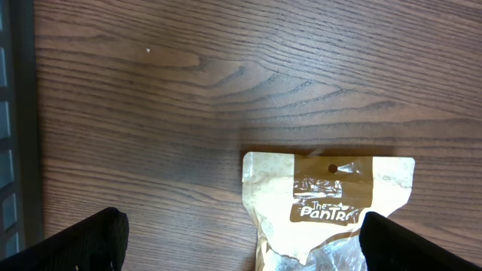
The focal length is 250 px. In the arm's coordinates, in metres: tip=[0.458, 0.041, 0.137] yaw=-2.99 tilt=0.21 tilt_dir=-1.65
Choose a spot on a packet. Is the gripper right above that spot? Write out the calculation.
Packet: at (312, 194)
Going straight down, the gripper lands at: (233, 134)
Gap right in the picture ≈ 0.066 m
Gap up in the picture ≈ -0.041 m
Picture right, in the arm's axes = (cos(yaw), sin(yaw)) = (cos(-2.99), sin(-2.99)) = (-0.989, -0.151)
Picture up, in the arm's axes = (-sin(yaw), cos(yaw)) = (0.151, -0.989)
Move = gap right × picture right + gap up × picture up = 0.066 × (-0.989, -0.151) + (-0.041) × (0.151, -0.989) = (-0.071, 0.031) m
Goal = tip + move = (0.458, 0.041) + (-0.071, 0.031) = (0.387, 0.072) m
Distance to move = √((-0.071)² + 0.031²) = 0.077 m
Lined up (within 0.02 m)? 0.077 ≥ 0.02, so no
